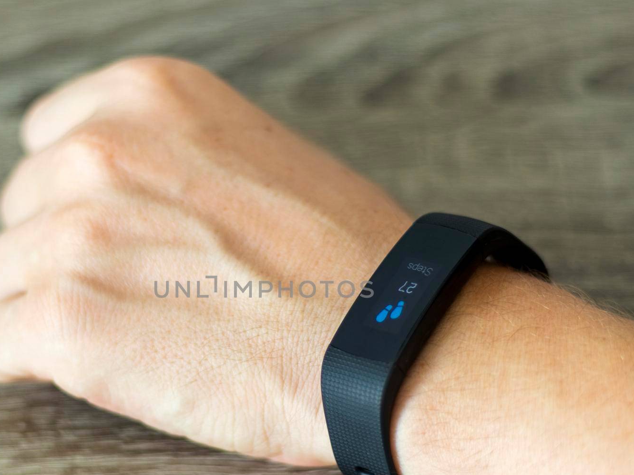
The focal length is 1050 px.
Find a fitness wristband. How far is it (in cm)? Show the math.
Position in the image: (401, 334)
Opposite edges: (334, 455), (467, 217)
Size in the image = sqrt((467 - 334)^2 + (455 - 217)^2) = 273 px
Real size: about 6.5 cm
Distance = focal length * real size / size in the image = 1050 * 6.5 / 273 = 25.0 cm
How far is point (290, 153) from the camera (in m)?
0.316
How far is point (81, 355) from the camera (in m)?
0.273
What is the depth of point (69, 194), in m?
0.307
